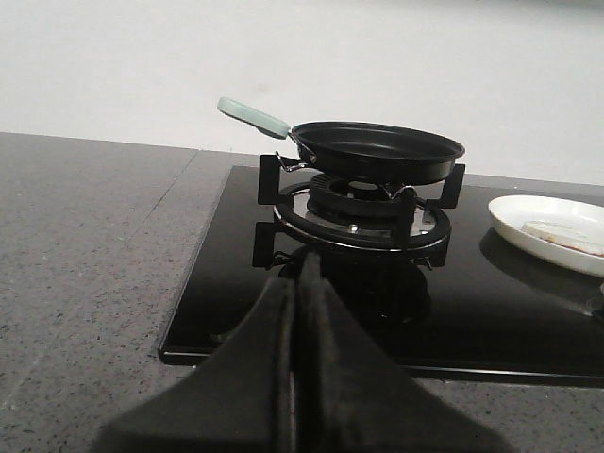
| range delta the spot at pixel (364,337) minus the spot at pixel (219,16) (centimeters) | -56.6 |
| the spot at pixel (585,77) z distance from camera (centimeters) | 71.5 |
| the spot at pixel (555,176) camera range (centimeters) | 77.1 |
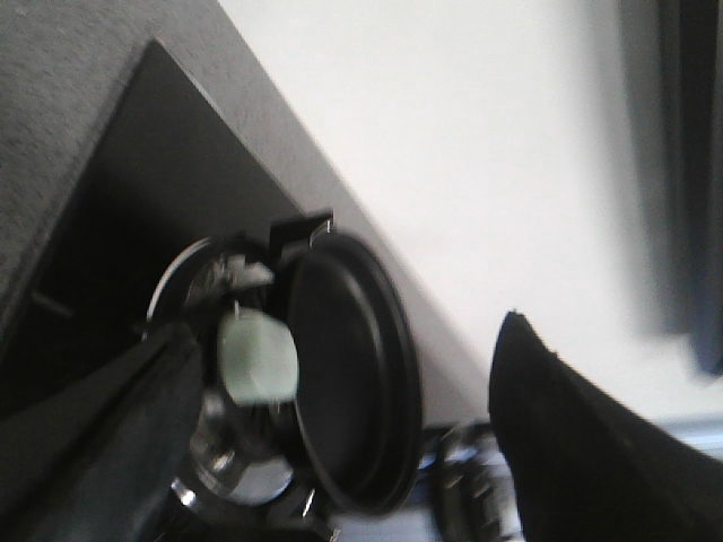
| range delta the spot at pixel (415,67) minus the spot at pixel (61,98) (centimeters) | 19.1 |
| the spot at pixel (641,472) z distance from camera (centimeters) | 7.0 |
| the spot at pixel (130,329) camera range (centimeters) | 28.4 |
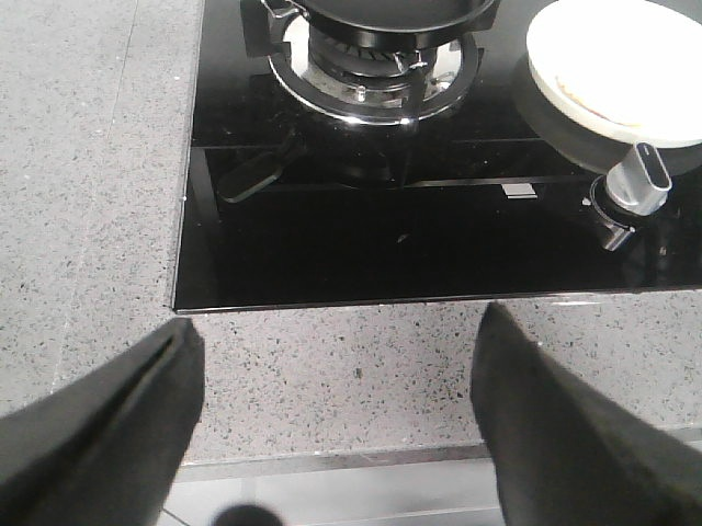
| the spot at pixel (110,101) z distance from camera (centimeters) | 42.3 |
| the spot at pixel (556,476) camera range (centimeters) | 8.3 |
